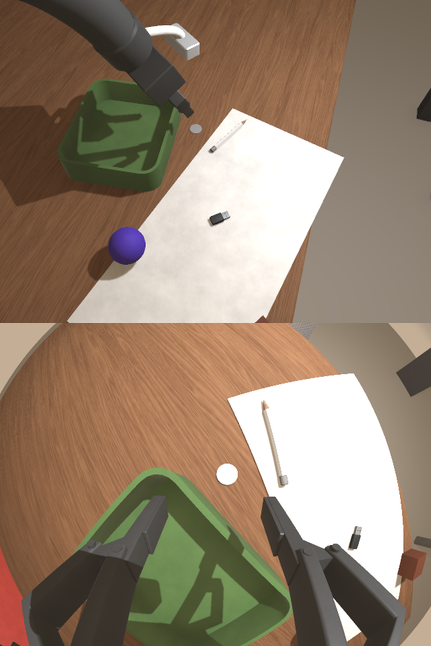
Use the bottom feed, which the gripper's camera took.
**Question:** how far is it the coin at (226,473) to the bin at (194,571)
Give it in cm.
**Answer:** 12.3

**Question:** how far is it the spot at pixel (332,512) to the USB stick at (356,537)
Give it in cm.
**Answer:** 5.9

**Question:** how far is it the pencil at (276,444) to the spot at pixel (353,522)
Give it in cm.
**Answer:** 16.2

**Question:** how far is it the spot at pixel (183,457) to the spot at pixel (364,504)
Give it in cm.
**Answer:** 26.4

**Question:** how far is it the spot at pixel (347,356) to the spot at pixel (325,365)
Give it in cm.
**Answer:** 180.5

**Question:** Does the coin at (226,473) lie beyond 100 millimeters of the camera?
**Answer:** yes

